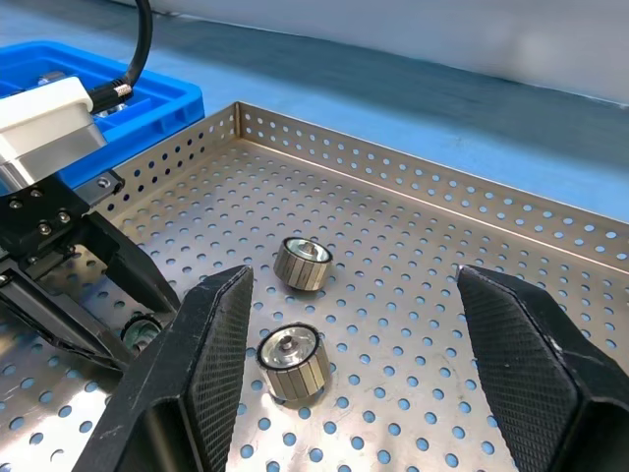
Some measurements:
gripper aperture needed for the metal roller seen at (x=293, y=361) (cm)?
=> Approximately 3.3 centimetres
